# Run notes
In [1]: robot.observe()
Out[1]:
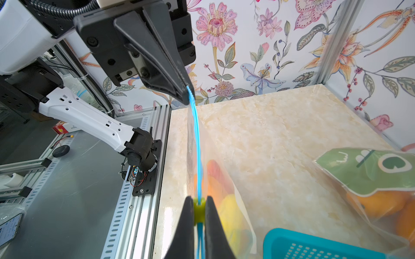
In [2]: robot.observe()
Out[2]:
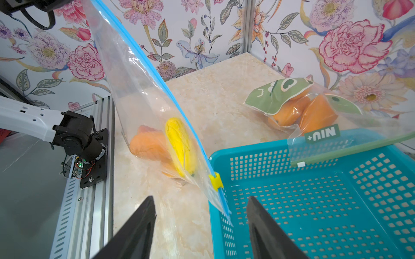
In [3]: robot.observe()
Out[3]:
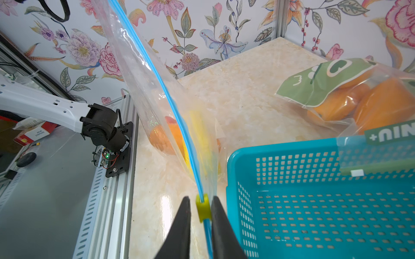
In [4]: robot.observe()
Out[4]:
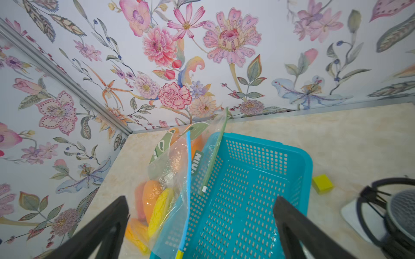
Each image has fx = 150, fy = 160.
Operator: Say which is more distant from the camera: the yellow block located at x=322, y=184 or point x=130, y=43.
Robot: Point x=130, y=43
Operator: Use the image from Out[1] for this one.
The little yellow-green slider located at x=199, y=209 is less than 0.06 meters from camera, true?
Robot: No
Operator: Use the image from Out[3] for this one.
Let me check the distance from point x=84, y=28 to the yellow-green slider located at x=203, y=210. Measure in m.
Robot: 0.721 meters
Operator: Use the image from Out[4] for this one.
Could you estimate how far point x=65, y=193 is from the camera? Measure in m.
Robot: 0.619 meters
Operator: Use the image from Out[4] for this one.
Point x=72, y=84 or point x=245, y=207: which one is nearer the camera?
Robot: Point x=245, y=207
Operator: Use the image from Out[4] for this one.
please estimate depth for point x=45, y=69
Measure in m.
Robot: 0.580 meters
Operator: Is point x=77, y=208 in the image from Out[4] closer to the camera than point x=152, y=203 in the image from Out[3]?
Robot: No
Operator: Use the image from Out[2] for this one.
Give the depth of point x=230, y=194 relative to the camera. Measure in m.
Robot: 0.349 meters
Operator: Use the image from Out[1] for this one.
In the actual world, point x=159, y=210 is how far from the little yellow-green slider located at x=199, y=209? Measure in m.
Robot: 0.404 meters
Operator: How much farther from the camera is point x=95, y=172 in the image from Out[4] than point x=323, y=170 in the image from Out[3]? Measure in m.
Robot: 0.472 meters
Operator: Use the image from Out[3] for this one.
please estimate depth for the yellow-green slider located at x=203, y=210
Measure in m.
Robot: 0.085 meters
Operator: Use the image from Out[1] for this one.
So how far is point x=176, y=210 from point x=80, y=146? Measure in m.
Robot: 0.557 meters
